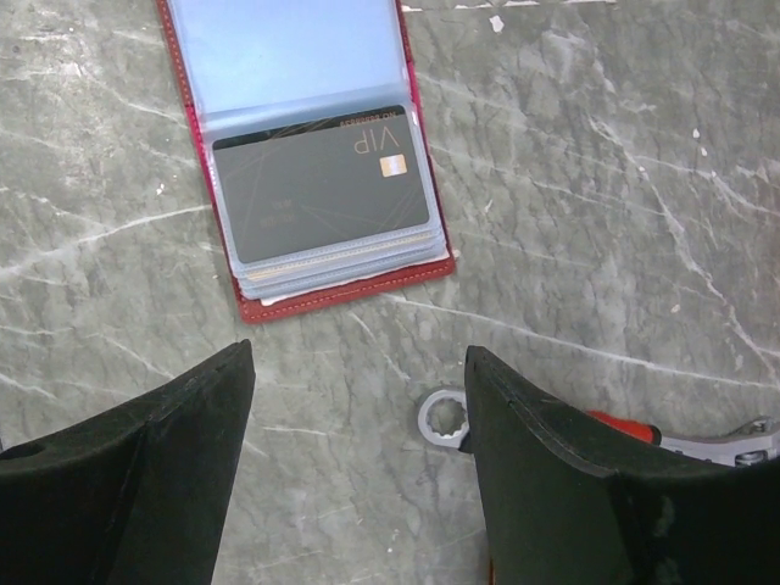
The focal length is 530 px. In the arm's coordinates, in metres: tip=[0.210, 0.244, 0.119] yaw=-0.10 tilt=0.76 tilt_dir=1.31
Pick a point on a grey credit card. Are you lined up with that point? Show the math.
Grey credit card: at (322, 188)
Spot straight below the gripper: (332, 304)
Error right in the image ≈ -0.004 m
Error up in the image ≈ 0.053 m
Image right, in the arm's axes = (cos(yaw), sin(yaw)) = (cos(-0.10), sin(-0.10)) = (0.995, -0.100)
Image up, in the arm's axes = (-sin(yaw), cos(yaw)) = (0.100, 0.995)
Move = error right · image right + error up · image up = -0.004 · (0.995, -0.100) + 0.053 · (0.100, 0.995) = (0.001, 0.053) m
Goal = tip + move = (0.210, 0.244) + (0.001, 0.053) = (0.211, 0.297) m
Distance to move = √(0.001² + 0.053²) = 0.053 m
Lined up (within 0.02 m)? 0.053 ≥ 0.02, so no
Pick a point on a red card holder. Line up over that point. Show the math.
Red card holder: at (257, 313)
Spot straight below the gripper: (332, 304)
Error right in the image ≈ -0.034 m
Error up in the image ≈ -0.003 m
Image right, in the arm's axes = (cos(yaw), sin(yaw)) = (cos(-0.10), sin(-0.10)) = (0.995, -0.100)
Image up, in the arm's axes = (-sin(yaw), cos(yaw)) = (0.100, 0.995)
Move = error right · image right + error up · image up = -0.034 · (0.995, -0.100) + (-0.003) · (0.100, 0.995) = (-0.034, 0.000) m
Goal = tip + move = (0.210, 0.244) + (-0.034, 0.000) = (0.176, 0.244) m
Distance to move = √((-0.034)² + 0.000²) = 0.034 m
Lined up before the move (within 0.02 m)? 0.034 ≥ 0.02, so no
